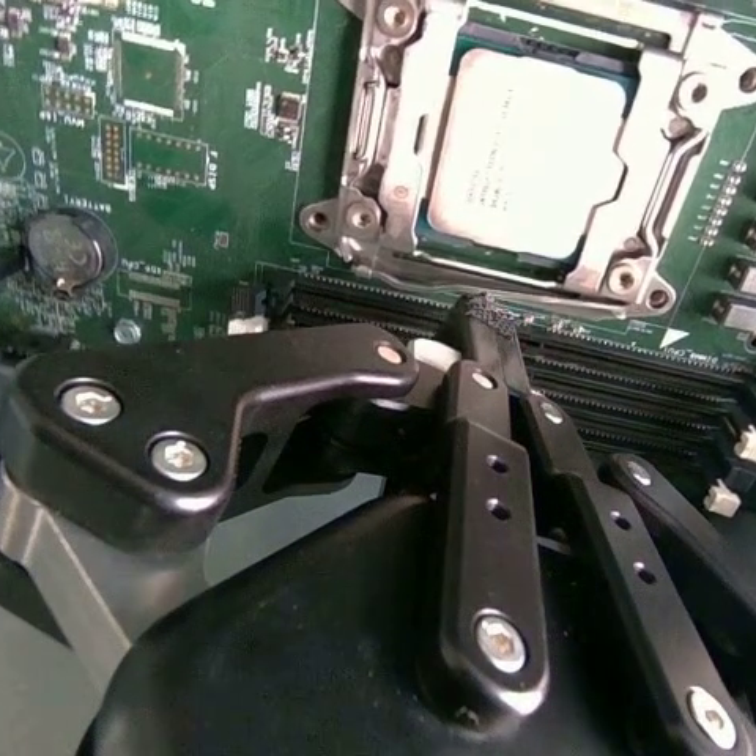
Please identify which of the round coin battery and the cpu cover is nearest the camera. cpu cover
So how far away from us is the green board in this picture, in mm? 156
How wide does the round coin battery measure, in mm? 24
